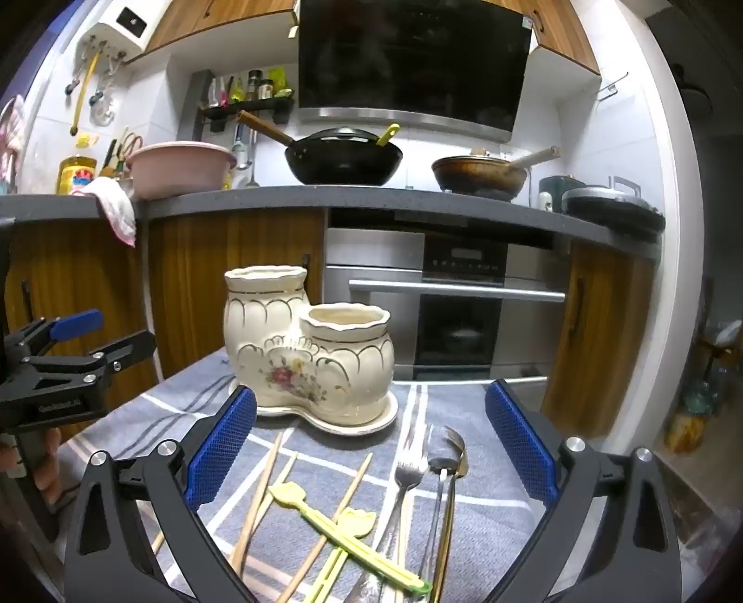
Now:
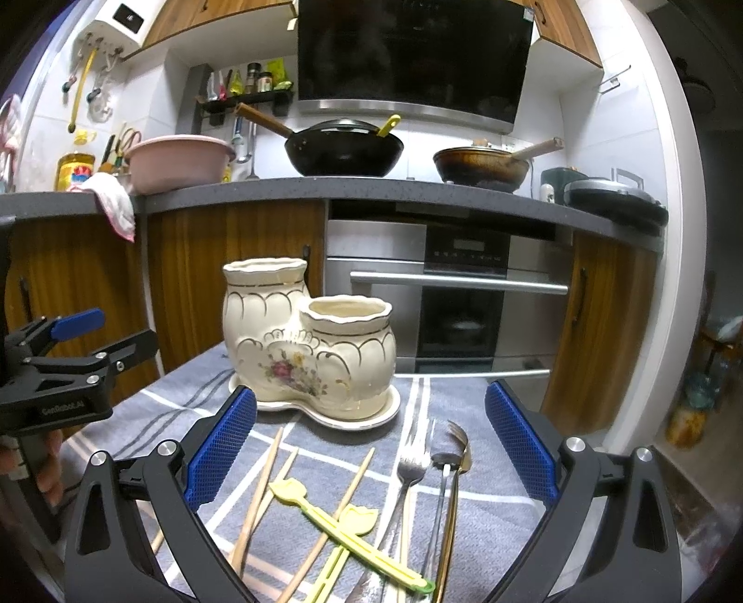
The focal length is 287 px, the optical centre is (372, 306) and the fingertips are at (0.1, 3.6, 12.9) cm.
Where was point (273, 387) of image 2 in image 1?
[273, 393]
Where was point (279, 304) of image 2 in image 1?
[279, 311]
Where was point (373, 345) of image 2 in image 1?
[371, 352]
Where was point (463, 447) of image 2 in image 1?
[460, 453]
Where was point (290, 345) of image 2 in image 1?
[289, 352]
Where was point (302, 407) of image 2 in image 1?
[301, 412]
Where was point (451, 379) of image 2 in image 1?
[448, 387]
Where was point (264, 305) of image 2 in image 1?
[265, 312]
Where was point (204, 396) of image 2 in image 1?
[203, 401]
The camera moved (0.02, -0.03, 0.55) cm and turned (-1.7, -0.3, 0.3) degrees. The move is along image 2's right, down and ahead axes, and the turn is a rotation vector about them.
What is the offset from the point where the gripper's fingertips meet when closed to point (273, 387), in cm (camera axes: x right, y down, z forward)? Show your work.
Same point in image 1: (273, 393)
Lens distortion: small
Corrected for the turn = (273, 393) rotated by (1.7, 0.3, -0.3) degrees = (276, 384)
Parallax in x = 276 - 273 = 3 px, too small to triangulate
Depth ≈ 25.5 cm
Right of the camera ≈ -9.4 cm
Down from the camera ≈ 7.8 cm
From the fingertips = (right, down, depth) - fingertips = (-9.4, 7.8, 25.5) - (0.1, 3.6, 12.9) = (-9.5, 4.2, 12.6) cm
Between the fingers? no
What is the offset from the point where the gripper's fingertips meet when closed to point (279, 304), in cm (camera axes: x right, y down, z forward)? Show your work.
Same point in image 1: (279, 311)
Lens distortion: small
Corrected for the turn = (279, 311) rotated by (1.7, 0.3, -0.3) degrees = (281, 303)
Parallax in x = 281 - 279 = 2 px, too small to triangulate
Depth ≈ 23.8 cm
Right of the camera ≈ -8.0 cm
Down from the camera ≈ -0.2 cm
From the fingertips = (right, down, depth) - fingertips = (-8.0, -0.2, 23.8) - (0.1, 3.6, 12.9) = (-8.1, -3.8, 10.9) cm
Between the fingers? no
